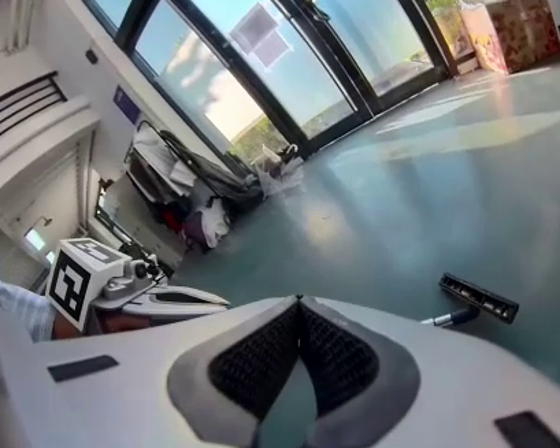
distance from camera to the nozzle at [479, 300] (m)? approx. 0.38 m
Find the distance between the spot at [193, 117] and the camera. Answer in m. approx. 2.28 m
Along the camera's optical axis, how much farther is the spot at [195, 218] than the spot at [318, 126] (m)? approx. 0.38 m
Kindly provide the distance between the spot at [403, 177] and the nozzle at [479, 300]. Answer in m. approx. 0.72 m
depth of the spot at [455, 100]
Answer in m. approx. 0.96 m
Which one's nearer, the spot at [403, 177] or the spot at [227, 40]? the spot at [403, 177]
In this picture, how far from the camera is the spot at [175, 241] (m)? approx. 3.07 m
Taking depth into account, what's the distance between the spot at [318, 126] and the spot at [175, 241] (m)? approx. 2.60 m
